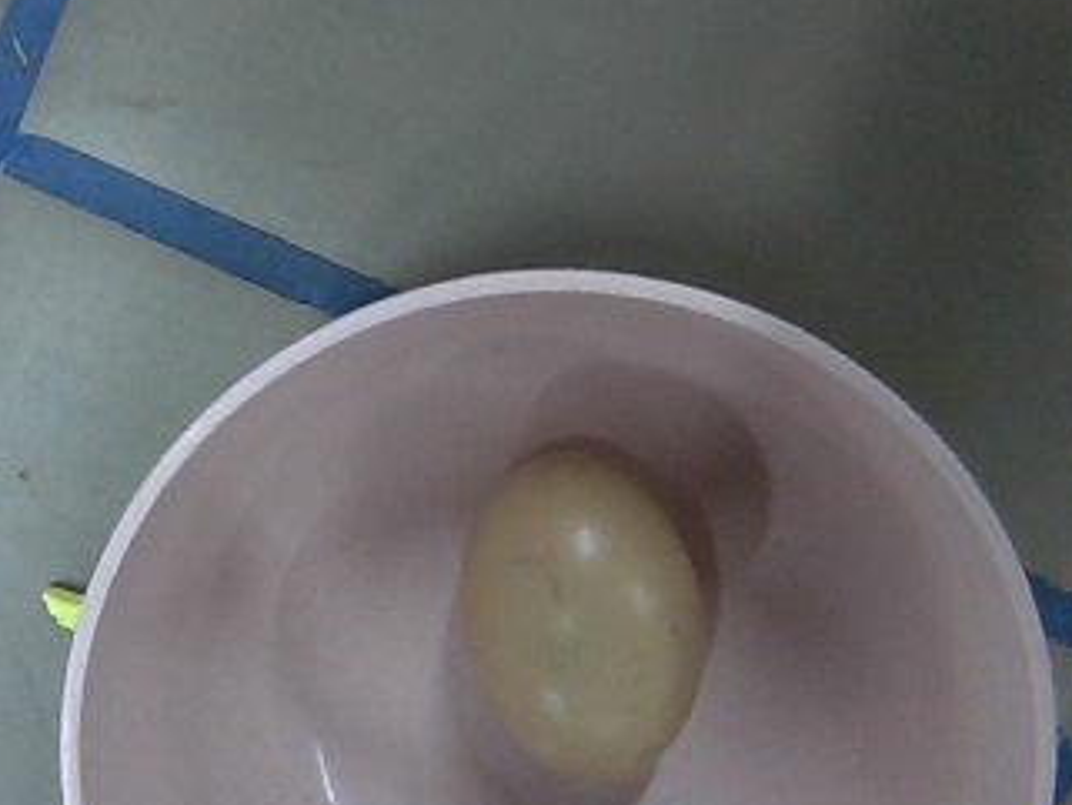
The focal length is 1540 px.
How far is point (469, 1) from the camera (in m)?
0.285
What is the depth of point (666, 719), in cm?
26.1
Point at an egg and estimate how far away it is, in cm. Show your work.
Pixel: (582, 599)
Edges: (526, 460), (643, 772)
Size in the image = sqrt((643 - 526)^2 + (772 - 460)^2) = 333 px
Actual size: about 5.7 cm
Depth = focal length * actual size / size in the image = 1540 * 5.7 / 333 = 26.4 cm
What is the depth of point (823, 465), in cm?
25.6
